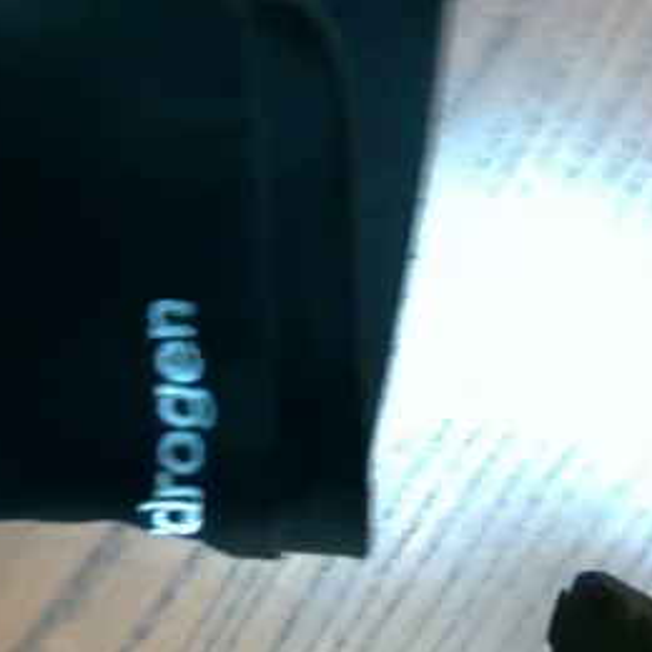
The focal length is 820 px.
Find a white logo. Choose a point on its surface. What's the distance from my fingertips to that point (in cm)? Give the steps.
Where the fingertips would meet: at (198, 618), depth ≈ 9.5 cm
White logo: at (186, 407), depth ≈ 12.3 cm
Forward = object depth - fingertip depth = 12.3 - 9.5 = 2.8 cm
Right of the fingertips ≈ -0.2 cm
Down from the fingertips ≈ -2.2 cm
Distance = √(forward² + right² + down²) = √(2.8² + (-0.2)² + (-2.2)²) = 3.6 cm
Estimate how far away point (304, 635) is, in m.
0.158
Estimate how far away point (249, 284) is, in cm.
12.1
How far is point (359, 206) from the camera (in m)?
0.121
